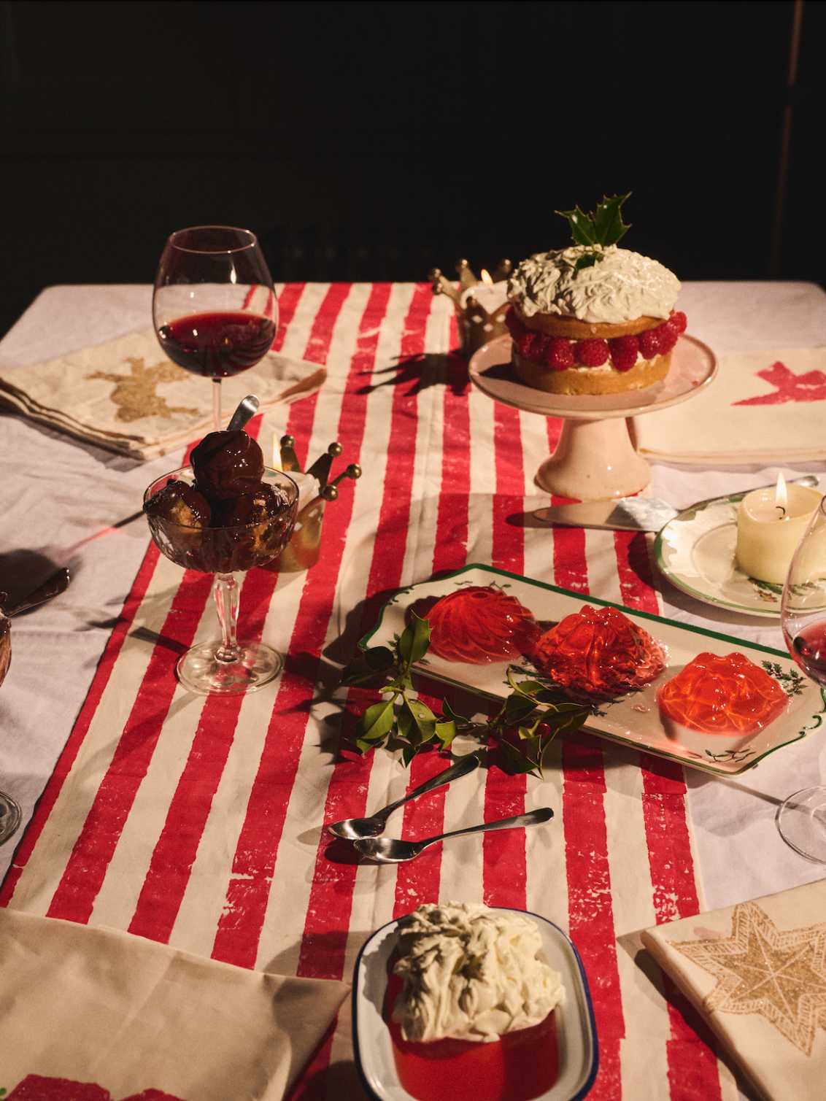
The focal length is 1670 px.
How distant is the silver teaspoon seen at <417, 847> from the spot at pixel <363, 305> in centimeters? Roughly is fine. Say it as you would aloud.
One hundred one centimetres.
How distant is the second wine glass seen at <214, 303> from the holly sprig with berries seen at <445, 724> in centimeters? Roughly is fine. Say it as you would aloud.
Forty-eight centimetres.
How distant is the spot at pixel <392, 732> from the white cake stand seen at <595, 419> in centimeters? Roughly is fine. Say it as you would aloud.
Thirty-nine centimetres.
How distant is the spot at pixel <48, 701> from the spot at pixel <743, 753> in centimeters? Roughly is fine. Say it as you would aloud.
Fifty centimetres.
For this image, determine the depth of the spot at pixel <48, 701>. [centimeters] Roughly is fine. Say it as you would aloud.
One hundred twenty-three centimetres.
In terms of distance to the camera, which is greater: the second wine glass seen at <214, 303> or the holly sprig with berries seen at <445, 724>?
The second wine glass.
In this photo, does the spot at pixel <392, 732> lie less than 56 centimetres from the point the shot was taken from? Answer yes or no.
No.
